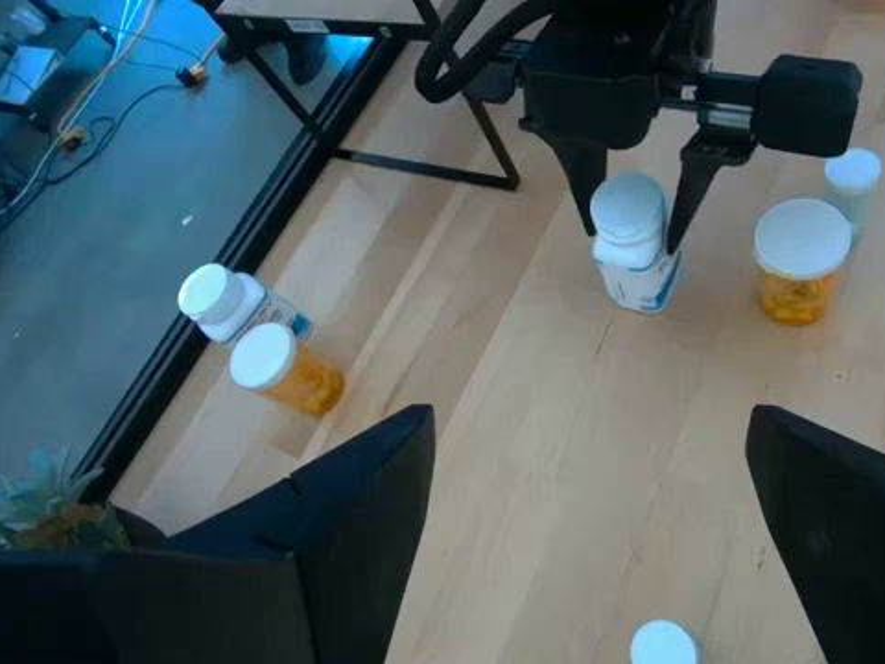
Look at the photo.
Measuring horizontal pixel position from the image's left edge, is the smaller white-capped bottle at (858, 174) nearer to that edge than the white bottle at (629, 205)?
no

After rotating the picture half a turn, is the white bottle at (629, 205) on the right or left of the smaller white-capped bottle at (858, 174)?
right

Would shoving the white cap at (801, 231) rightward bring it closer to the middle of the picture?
no

